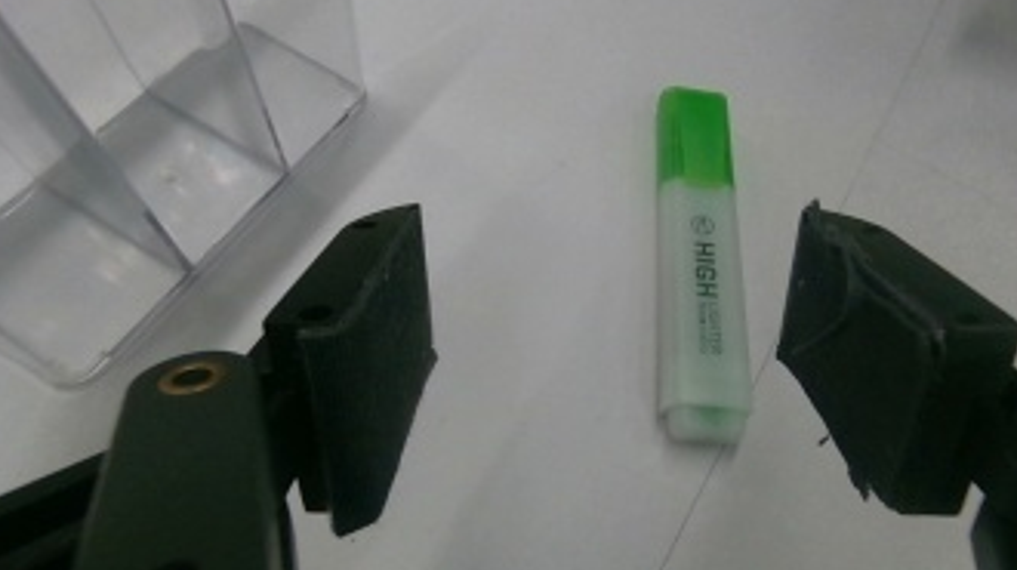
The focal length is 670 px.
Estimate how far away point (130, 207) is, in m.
0.16
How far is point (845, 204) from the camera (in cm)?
23.1
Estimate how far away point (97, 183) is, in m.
0.16
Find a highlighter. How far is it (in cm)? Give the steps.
Pixel: (701, 266)
Endpoints: (657, 266), (741, 266)
Size in the image = 741 - 657 = 84 px
Physical size: about 2.5 cm
Distance from the camera = focal length * physical size / size in the image = 670 * 2.5 / 84 = 19.9 cm
